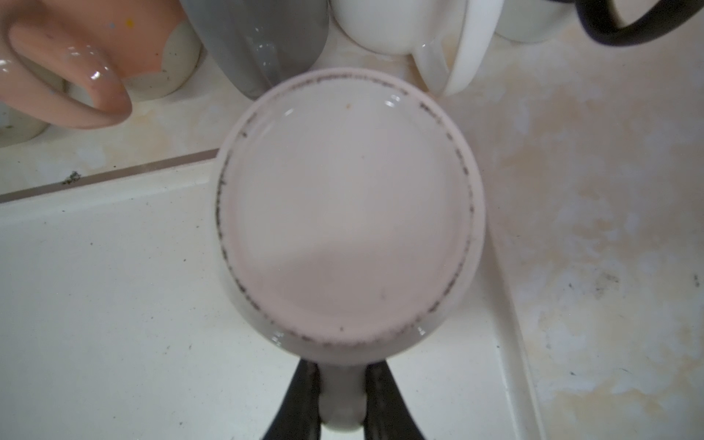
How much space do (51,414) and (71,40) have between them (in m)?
0.190

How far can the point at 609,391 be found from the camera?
0.134m

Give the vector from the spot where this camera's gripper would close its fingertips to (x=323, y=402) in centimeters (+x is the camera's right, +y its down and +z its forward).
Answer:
(-0.4, -0.4, -3.1)

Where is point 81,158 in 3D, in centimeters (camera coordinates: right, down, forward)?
(-17.2, -3.1, 16.2)

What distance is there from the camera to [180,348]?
143 millimetres

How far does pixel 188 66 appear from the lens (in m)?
0.154

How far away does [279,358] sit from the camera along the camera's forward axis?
0.141 meters

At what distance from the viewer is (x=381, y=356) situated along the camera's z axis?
0.063 meters

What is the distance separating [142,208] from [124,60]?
0.078 m

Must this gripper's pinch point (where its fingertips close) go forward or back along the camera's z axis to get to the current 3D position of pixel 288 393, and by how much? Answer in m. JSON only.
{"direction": "back", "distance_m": 0.031}

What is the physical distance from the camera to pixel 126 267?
0.150 m

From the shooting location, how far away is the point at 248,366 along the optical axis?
141 millimetres

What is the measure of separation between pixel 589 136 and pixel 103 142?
31.1 centimetres

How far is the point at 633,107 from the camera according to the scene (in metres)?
0.152

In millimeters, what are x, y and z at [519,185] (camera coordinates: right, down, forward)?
(108, -13, 149)

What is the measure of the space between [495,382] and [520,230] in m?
0.081

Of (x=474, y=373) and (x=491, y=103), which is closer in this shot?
(x=474, y=373)

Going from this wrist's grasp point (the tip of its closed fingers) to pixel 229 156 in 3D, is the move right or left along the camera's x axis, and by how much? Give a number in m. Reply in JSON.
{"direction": "left", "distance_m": 0.031}

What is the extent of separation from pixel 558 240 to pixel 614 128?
76 millimetres

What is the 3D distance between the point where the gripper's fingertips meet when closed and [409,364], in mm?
66

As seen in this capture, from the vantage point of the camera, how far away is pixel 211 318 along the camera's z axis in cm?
14.4

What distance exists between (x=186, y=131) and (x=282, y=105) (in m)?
0.124

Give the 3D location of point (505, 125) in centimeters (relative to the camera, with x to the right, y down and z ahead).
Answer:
(10.3, -4.9, 15.4)
